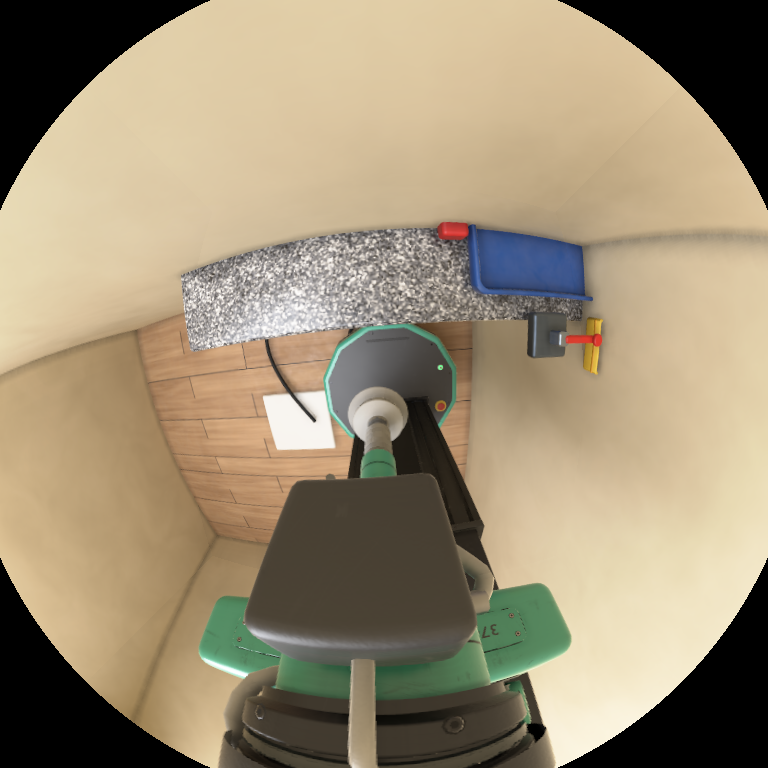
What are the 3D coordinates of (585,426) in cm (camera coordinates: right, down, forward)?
(47.0, 9.9, 45.6)

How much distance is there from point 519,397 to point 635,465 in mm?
506

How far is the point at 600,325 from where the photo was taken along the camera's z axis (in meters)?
0.378

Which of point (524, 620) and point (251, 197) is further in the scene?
point (251, 197)

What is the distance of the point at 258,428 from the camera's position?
1.327m

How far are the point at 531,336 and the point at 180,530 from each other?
232.5 cm

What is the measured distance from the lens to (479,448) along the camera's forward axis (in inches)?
47.53

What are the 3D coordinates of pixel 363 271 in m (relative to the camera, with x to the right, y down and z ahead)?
(-0.036, -0.195, 0.410)

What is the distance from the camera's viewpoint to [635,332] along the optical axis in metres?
0.291

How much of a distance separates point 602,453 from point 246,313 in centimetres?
79.0

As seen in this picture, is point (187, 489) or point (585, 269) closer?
point (585, 269)

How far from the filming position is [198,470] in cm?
143.1

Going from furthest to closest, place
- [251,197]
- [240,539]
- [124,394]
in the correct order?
[240,539]
[124,394]
[251,197]

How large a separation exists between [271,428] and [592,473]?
4.636ft

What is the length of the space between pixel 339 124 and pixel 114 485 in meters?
1.857

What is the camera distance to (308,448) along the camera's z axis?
1.344 metres

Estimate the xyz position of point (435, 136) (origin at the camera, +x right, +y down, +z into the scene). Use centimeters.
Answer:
(3.9, -18.6, 12.3)

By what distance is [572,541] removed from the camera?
0.446 metres

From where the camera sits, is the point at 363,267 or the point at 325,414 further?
the point at 325,414

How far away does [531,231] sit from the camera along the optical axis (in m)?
0.354

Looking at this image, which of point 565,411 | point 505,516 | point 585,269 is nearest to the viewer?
point 585,269

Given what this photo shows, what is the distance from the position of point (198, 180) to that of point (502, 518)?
126.9 cm

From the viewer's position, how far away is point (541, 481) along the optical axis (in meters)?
0.640
